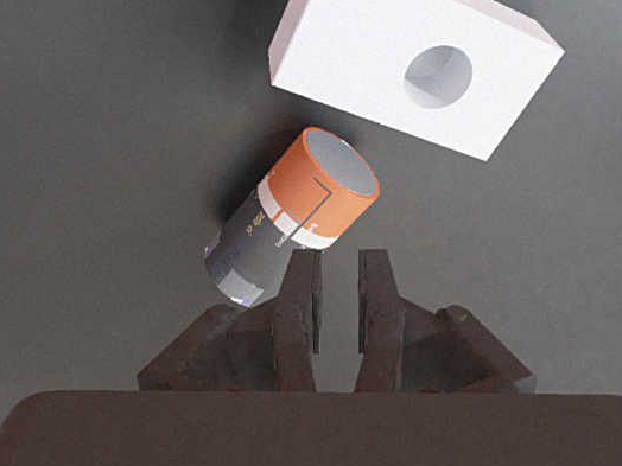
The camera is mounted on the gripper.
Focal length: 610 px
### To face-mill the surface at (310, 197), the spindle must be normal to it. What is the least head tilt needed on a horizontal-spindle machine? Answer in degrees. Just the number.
61

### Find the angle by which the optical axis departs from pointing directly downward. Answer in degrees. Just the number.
42

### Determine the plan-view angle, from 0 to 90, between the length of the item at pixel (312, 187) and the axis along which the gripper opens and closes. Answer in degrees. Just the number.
51

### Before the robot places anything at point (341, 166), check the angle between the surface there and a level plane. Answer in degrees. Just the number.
90

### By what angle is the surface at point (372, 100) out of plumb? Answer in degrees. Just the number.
90

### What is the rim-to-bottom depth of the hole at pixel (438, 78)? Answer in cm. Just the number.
2.1

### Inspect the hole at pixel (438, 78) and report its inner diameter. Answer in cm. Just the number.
2.1

